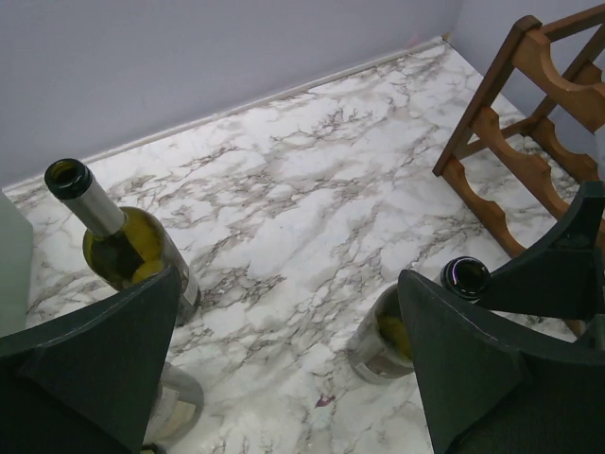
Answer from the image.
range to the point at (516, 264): 25 centimeters
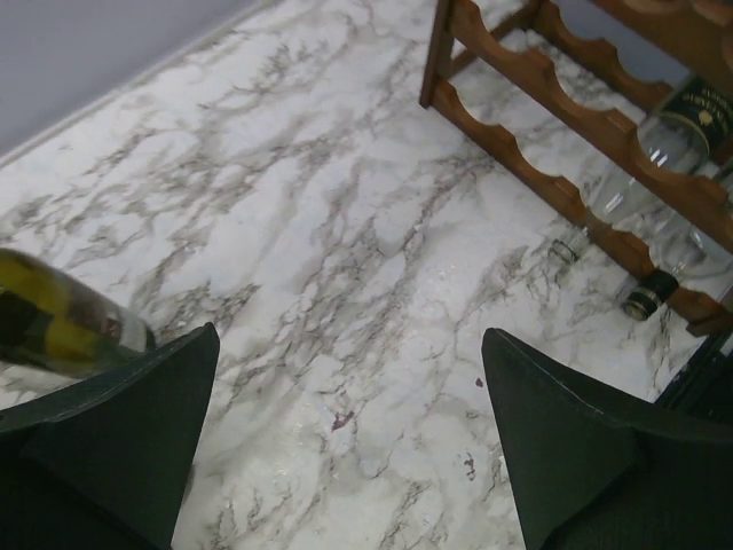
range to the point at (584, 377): 10 centimeters
